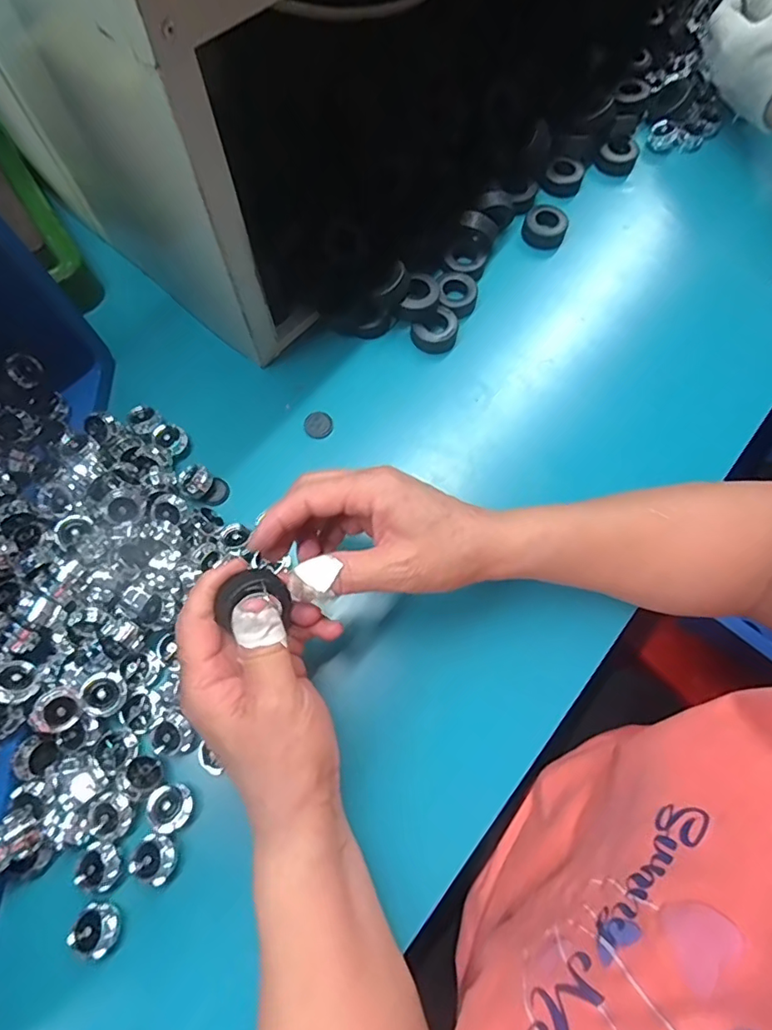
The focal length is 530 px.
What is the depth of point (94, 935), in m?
0.280
